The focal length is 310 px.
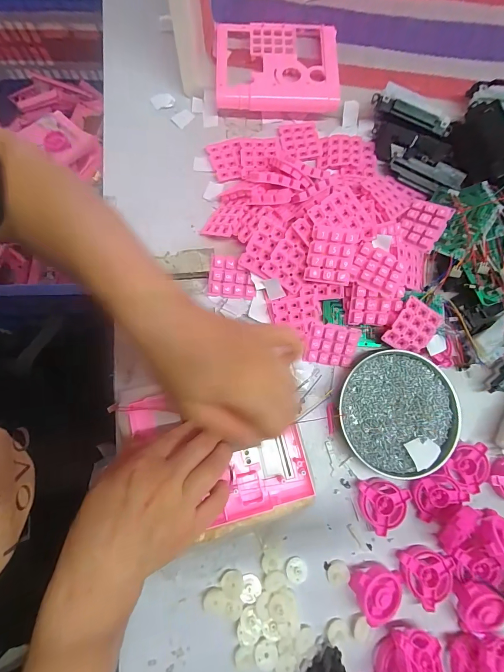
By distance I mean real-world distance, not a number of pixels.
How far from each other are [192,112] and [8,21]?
0.892 metres

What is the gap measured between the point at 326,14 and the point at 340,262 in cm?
43.1

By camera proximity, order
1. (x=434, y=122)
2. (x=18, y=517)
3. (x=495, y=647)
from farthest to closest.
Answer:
(x=434, y=122) > (x=495, y=647) > (x=18, y=517)

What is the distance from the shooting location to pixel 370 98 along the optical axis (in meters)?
0.417

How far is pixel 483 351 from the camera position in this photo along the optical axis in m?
0.355

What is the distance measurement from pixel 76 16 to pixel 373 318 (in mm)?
1155

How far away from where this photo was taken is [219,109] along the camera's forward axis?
42.5cm

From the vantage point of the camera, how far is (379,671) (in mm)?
302

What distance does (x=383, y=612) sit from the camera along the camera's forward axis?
0.310m

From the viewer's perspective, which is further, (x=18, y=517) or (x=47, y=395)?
(x=47, y=395)

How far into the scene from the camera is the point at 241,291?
38.0 centimetres

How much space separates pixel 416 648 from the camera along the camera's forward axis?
29.9 centimetres

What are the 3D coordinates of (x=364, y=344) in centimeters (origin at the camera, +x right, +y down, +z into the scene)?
(13.6, 1.0, 37.2)

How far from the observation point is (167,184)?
1.742 ft

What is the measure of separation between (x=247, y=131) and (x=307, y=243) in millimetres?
220

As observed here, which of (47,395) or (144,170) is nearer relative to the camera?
(47,395)

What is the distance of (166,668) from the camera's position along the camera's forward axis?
30.5 centimetres

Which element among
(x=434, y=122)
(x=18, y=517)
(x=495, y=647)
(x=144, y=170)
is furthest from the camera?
(x=144, y=170)

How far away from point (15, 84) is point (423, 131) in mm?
1250

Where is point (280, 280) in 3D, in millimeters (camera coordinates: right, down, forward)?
(34, -65, 364)

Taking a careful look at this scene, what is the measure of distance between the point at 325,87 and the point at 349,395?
40.0 centimetres

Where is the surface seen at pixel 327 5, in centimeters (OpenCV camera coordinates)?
(11.5, -50.0, 46.9)

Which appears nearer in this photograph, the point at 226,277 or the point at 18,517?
the point at 18,517
